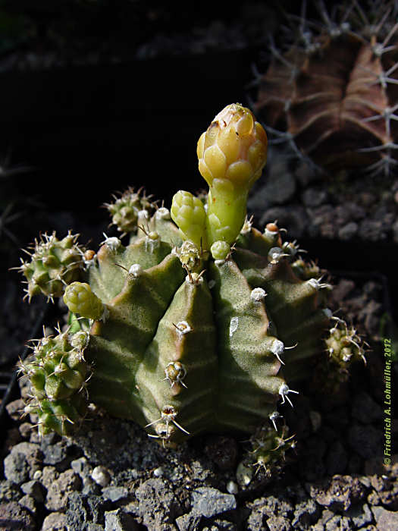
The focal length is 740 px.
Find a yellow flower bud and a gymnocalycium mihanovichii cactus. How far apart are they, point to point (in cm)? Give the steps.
Yellow flower bud: at (233, 147), depth ≈ 13.3 cm
Gymnocalycium mihanovichii cactus: at (185, 310), depth ≈ 14.2 cm
Offset across the image ≈ 3.1 cm
Depth offset = 14.2 - 13.3 = 0.9 cm
Total distance = √(offset across the image² + depth offset²) = √(3.1² + 0.9²) = 3.2 cm
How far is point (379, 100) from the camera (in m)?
0.201
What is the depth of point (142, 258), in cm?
15.6
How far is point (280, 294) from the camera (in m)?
0.155
